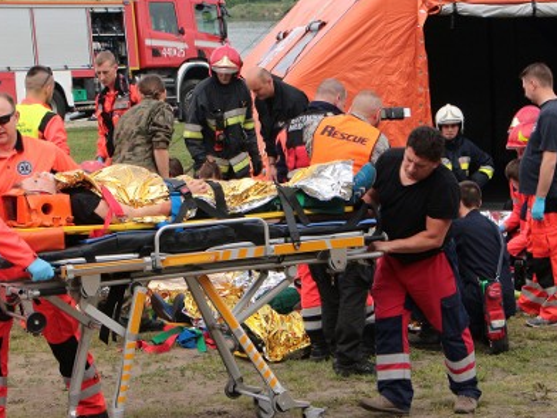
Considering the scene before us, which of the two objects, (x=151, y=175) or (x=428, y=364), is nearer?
(x=151, y=175)

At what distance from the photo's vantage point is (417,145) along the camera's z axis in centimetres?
627

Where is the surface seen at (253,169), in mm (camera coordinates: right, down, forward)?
(-220, -345, 10677)

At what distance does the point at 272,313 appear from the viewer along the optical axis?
322 inches

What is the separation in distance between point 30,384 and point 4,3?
19090 millimetres

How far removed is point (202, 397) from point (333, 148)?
1.68 metres

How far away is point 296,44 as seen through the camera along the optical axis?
536 inches

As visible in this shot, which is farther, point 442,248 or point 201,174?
point 201,174

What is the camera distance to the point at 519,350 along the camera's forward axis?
8.23 meters

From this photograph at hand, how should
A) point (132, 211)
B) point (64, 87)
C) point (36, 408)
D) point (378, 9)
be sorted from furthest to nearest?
point (64, 87) > point (378, 9) > point (36, 408) > point (132, 211)

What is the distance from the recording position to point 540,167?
8.79m

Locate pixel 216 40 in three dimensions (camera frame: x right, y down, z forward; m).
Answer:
(-1.41, -3.85, 27.67)

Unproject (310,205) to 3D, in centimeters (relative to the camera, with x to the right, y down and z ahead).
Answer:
(16, -2, 612)

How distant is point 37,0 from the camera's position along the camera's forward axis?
26.0 metres

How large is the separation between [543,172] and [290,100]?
2.10 meters

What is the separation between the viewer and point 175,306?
28.6 ft

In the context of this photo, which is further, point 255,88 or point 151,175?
point 255,88

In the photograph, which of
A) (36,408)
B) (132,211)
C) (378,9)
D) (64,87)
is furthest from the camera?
(64,87)

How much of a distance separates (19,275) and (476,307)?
134 inches

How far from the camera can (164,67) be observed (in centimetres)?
2691

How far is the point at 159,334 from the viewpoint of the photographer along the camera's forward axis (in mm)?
8479

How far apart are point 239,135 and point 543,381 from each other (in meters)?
3.68

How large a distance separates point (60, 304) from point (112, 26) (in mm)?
21884
